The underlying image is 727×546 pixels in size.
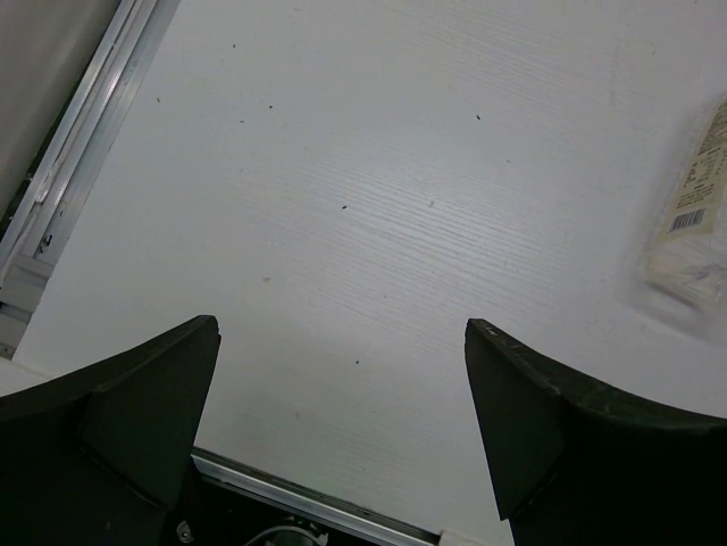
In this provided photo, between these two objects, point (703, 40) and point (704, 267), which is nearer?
point (704, 267)

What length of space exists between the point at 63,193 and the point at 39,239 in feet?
0.130

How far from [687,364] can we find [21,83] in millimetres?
574

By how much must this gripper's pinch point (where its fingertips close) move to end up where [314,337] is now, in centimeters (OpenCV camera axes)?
(-2.5, 2.8, 18.8)

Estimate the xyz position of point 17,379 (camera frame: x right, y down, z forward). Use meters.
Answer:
(-0.246, 0.074, 0.322)

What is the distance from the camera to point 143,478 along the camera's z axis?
99mm

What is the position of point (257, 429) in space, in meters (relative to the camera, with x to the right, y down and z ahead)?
(-0.072, 0.112, 0.328)

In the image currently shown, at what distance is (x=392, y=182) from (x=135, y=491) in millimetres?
296

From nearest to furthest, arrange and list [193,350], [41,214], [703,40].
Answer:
[193,350]
[41,214]
[703,40]

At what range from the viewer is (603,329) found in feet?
1.144

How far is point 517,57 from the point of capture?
1.220ft

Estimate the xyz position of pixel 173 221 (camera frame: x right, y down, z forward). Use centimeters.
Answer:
(-14.0, -4.3, 34.3)

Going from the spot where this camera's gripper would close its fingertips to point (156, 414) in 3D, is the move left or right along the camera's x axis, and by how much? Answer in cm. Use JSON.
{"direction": "left", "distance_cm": 4.1}

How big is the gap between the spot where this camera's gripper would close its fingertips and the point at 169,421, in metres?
0.059

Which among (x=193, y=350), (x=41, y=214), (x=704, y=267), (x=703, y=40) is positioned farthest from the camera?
(x=703, y=40)

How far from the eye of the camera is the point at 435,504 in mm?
327

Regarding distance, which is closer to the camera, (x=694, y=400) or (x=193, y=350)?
(x=193, y=350)

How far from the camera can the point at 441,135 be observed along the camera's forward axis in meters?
0.361

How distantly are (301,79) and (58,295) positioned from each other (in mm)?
252

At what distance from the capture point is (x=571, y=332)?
347 mm

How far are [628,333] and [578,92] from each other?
202mm

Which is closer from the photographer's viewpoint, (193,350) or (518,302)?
(193,350)

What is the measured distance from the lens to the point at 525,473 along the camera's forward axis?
97 mm

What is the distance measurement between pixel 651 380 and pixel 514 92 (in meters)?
0.255

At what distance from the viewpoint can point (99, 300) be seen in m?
0.334

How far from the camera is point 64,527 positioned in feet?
0.247

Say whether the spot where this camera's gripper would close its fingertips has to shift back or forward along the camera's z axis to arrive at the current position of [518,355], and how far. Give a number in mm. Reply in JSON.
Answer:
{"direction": "back", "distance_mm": 42}
